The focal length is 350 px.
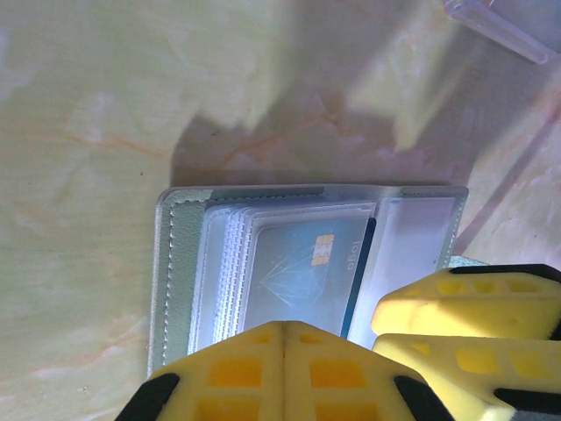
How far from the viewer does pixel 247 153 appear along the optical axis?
103 millimetres

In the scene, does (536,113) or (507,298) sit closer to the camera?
(507,298)

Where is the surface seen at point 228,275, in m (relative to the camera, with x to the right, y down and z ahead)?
(-0.015, 0.019, 0.098)

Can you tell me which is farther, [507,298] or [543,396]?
[507,298]

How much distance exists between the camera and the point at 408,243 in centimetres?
15.7

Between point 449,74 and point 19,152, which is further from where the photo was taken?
point 449,74

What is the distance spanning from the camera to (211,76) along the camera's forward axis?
8.9cm

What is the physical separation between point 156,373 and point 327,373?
0.113ft

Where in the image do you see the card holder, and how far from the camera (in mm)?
[180, 272], 94 mm

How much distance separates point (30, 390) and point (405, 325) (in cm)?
11.9

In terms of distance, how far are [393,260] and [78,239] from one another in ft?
0.40

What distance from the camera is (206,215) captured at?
0.09 meters

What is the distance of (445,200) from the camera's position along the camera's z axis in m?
0.17

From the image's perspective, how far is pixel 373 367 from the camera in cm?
6.7

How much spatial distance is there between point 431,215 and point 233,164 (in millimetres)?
106

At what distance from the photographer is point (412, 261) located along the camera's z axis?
0.540ft

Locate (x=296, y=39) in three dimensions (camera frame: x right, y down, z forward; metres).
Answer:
(0.005, -0.050, 0.100)

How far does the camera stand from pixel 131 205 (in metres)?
0.09
